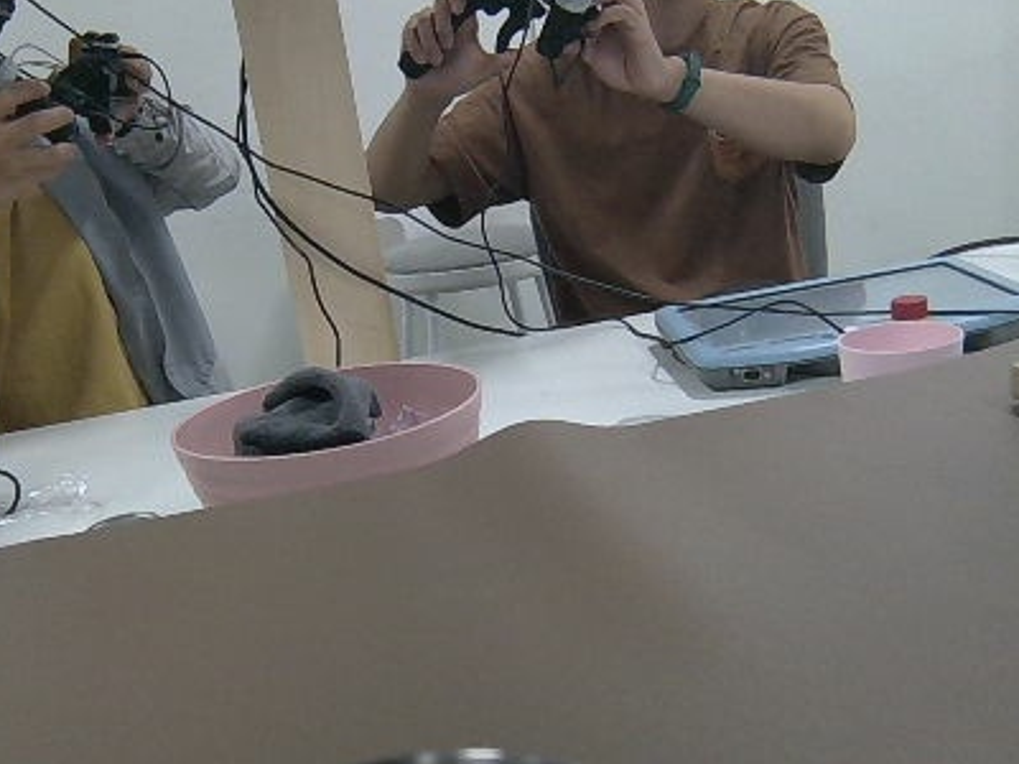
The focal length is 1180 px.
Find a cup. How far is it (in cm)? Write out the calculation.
Pixel: (885, 347)
Edges: (840, 356), (960, 333)
Size in the image = sqrt((960 - 840)^2 + (356 - 333)^2) = 122 px
Physical size: about 8.1 cm
Distance = focal length * physical size / size in the image = 1180 * 8.1 / 122 = 78.3 cm
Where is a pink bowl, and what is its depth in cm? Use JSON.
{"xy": [434, 385], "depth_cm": 79.9}
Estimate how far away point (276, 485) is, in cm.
65.7
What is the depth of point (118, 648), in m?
0.440
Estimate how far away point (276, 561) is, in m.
0.494
